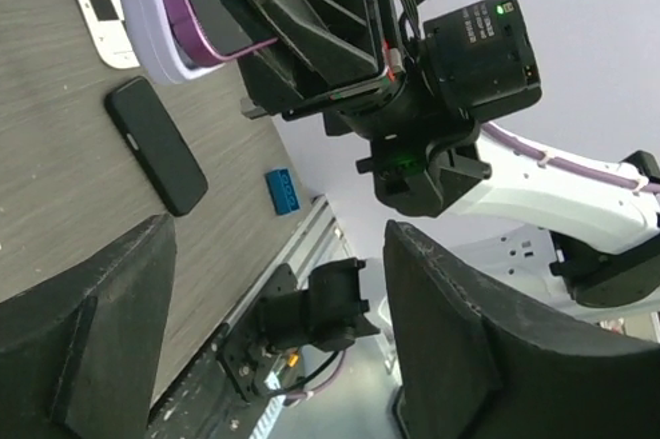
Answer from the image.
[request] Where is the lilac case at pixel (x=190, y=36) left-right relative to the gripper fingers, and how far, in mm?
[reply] I'd say 24 millimetres to the left.
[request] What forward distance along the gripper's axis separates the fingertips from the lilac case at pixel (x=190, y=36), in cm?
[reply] About 4.9 centimetres.
